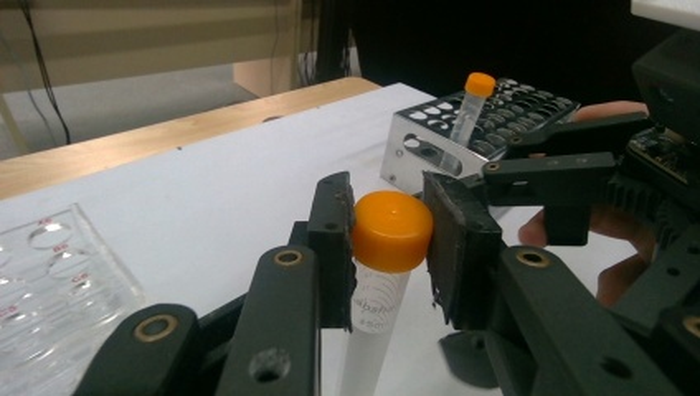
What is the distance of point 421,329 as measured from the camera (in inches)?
9.50

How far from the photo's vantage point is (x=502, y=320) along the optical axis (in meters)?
0.07

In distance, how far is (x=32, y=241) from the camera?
16.9 cm

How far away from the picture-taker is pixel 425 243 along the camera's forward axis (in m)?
0.09

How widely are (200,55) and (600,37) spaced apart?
4.549 ft

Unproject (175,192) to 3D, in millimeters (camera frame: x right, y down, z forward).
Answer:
(-155, -5, 320)

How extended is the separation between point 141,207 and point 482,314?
0.30m

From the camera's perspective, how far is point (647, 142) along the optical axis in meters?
0.14

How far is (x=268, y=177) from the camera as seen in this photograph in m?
0.36

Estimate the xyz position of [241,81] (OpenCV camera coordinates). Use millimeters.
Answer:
(-671, -726, 2231)

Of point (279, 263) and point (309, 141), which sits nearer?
point (279, 263)

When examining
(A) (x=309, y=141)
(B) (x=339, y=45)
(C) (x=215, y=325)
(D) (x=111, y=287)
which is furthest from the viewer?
(B) (x=339, y=45)

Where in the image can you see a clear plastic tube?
(375, 314)

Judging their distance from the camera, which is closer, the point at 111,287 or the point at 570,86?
the point at 111,287

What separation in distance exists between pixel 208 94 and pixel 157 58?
722 millimetres

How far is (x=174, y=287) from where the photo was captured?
242mm

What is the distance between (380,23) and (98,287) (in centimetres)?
140.4

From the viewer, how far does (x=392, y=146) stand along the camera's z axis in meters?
0.35
